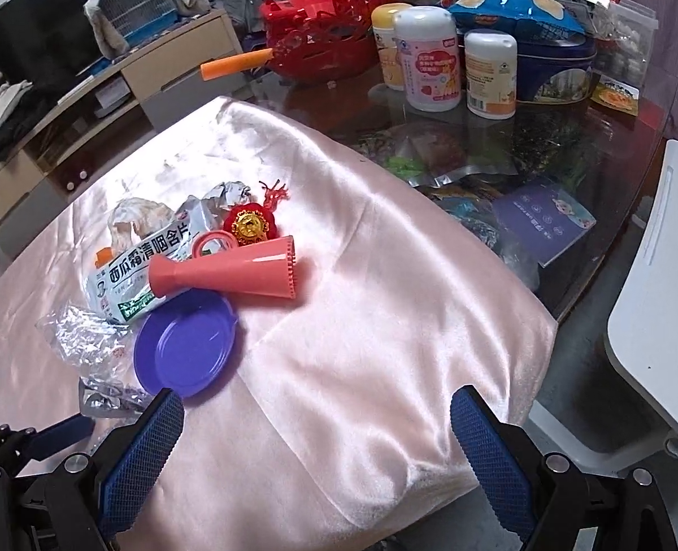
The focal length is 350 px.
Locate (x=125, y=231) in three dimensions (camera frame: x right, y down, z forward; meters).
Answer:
(-0.161, -0.036, 0.227)

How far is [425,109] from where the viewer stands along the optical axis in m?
0.32

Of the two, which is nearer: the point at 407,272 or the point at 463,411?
the point at 463,411

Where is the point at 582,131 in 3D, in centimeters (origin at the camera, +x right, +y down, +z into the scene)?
(25.0, -15.0, 26.9)

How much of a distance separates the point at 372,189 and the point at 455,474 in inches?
6.99

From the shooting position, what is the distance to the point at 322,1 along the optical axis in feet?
1.17

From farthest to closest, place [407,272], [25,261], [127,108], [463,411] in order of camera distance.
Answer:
[127,108] → [25,261] → [407,272] → [463,411]

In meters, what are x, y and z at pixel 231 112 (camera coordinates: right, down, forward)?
(-0.128, -0.202, 0.380)

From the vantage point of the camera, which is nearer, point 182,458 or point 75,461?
point 75,461

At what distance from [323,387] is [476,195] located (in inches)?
6.93

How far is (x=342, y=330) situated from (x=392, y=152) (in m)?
0.18

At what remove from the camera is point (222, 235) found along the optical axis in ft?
0.67

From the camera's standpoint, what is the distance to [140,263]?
216mm

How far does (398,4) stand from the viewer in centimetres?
28.4

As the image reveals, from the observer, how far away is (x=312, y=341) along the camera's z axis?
189 mm

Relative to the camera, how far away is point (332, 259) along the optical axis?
0.22 metres

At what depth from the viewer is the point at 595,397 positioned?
1.448 feet

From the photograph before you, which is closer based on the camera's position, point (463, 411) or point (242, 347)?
point (463, 411)

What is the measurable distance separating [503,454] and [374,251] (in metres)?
0.15

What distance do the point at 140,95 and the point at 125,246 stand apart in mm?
1307

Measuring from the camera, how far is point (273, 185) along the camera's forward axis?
0.905 ft

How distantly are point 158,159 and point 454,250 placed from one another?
38.0 cm

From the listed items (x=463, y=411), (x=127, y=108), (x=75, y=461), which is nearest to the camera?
(x=75, y=461)
